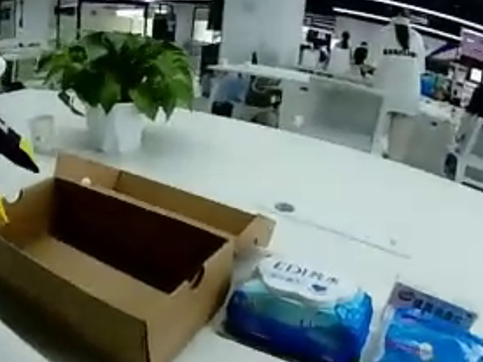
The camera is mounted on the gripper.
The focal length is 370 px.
the blue tissue pack at 294,310 measured width: 3.8 inches
